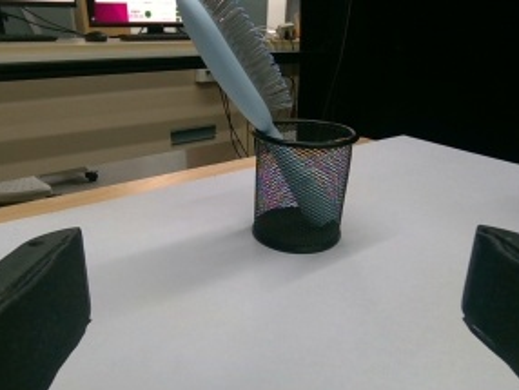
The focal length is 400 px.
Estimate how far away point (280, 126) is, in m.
0.365
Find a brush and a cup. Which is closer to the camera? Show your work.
Brush: at (236, 55), depth ≈ 27.4 cm
Cup: at (303, 158), depth ≈ 30.6 cm
Compare the depths: 27.4 < 30.6
Answer: brush
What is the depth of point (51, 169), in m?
1.420
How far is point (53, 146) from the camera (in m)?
1.386
